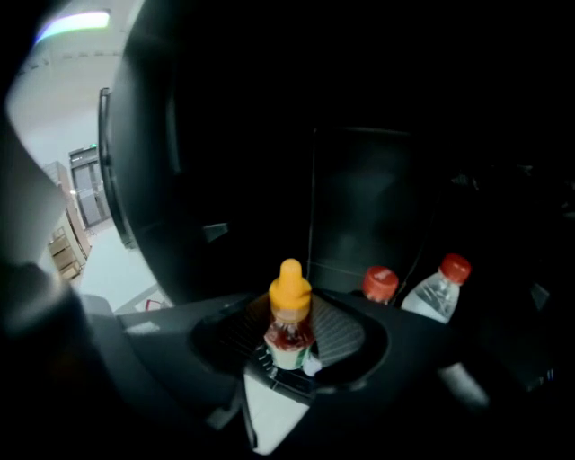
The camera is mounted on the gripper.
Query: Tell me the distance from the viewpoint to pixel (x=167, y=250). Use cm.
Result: Approximately 7.8 cm.
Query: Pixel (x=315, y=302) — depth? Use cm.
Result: Approximately 9.4 cm.
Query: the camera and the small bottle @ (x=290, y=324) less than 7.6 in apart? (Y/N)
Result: Y.
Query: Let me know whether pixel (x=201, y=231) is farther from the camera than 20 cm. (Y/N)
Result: N.
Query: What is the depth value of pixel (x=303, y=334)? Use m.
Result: Approximately 0.098 m.
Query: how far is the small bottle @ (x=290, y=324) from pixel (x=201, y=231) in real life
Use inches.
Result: Approximately 4.2 in.
